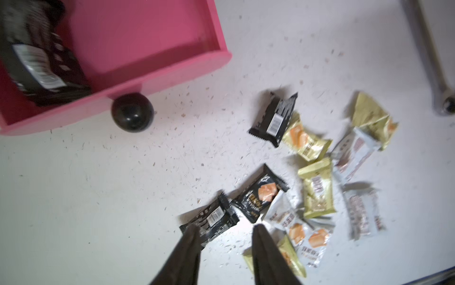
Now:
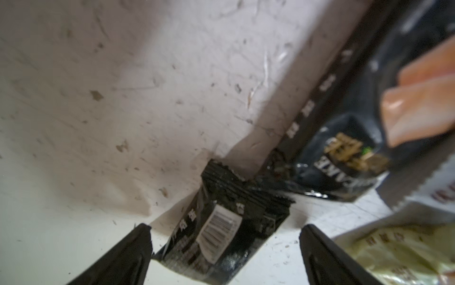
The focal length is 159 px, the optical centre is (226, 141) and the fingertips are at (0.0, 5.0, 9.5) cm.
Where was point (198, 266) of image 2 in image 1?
[204, 227]
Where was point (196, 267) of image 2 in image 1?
[203, 227]
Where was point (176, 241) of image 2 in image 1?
[197, 218]
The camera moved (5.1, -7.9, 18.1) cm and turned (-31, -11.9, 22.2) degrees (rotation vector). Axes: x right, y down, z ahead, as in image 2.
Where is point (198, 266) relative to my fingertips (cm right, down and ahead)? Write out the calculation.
In image 1: (204, 227)
Lens distortion: small
Corrected for the turn = (204, 227) rotated by (31, 11.9, -22.2) degrees = (252, 131)
Disparity in y = 131 - 266 = -135 px
Pixels from centre = 131 - 141 = -10 px
Depth = (focal length * move down - pixels from centre * move ahead) / disparity = (159 * (-7.9) - (-10) * 18.1) / (-135) = (-1256.1 - (-181)) / (-135) = -1075.1 / (-135) = 8.0 cm
Right of the camera ~ -1.4 cm
Down from the camera ~ 5.9 cm
Offset = (right, down, depth) - fingertips = (-1.4, 5.9, 8.0) - (0.0, 5.0, 9.5) = (-1.4, 0.9, -1.5) cm
If I closed now, would that point be between the fingertips? yes
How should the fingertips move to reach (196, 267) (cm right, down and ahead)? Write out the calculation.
In image 1: (203, 227)
Lens distortion: small
Corrected for the turn = (203, 227) rotated by (31, 11.9, -22.2) degrees = (252, 132)
Disparity in y = 132 - 267 = -135 px
Pixels from centre = 132 - 141 = -9 px
Depth = (focal length * move down - pixels from centre * move ahead) / disparity = (159 * (-7.9) - (-9) * 18.1) / (-135) = (-1256.1 - (-162.9)) / (-135) = -1093.2 / (-135) = 8.1 cm
Right of the camera ~ -1.6 cm
Down from the camera ~ 6.0 cm
Offset = (right, down, depth) - fingertips = (-1.6, 6.0, 8.1) - (0.0, 5.0, 9.5) = (-1.6, 1.0, -1.4) cm
If I closed now, would that point be between the fingertips? yes
